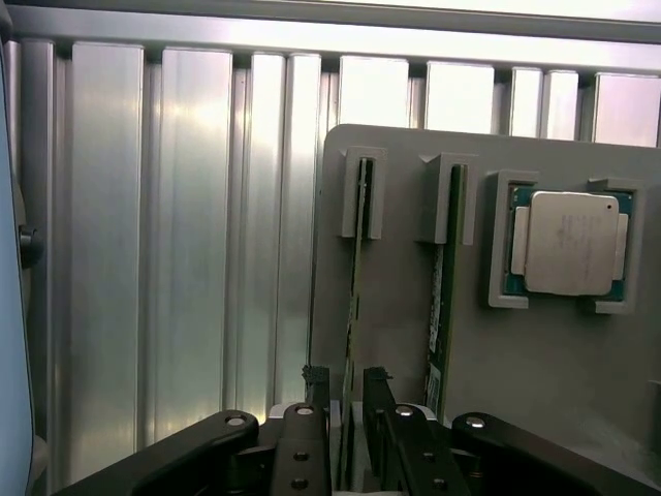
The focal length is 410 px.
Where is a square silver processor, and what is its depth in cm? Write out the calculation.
Position in the image: (572, 226)
Opposite edges: (568, 295), (575, 193)
Apparent span = sqrt((575 - 568)**2 + (295 - 193)**2) = 102 px
True span ~ 4.3 cm
Depth = focal length * true span / apparent span = 410 * 4.3 / 102 = 17.3 cm
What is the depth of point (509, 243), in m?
0.172
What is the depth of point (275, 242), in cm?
18.6
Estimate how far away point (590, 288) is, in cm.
17.1
